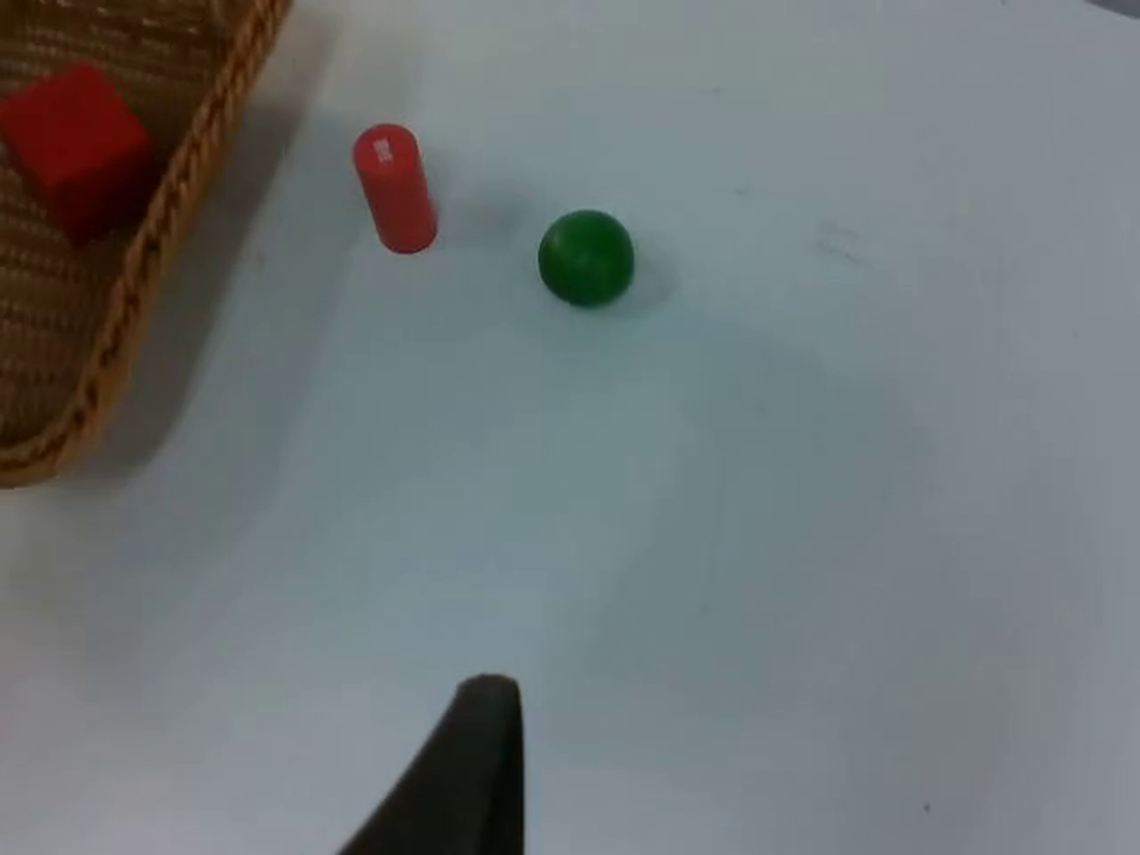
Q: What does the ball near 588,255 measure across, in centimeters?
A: approximately 4.4 centimeters
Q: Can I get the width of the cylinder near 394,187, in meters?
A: approximately 0.029 meters
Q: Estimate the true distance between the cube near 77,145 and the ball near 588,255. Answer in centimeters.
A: approximately 23.4 centimeters
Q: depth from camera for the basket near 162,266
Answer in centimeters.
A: approximately 46.8 centimeters
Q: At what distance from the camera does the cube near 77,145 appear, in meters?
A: approximately 0.490 meters
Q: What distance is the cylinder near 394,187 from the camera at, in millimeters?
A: approximately 492 millimeters
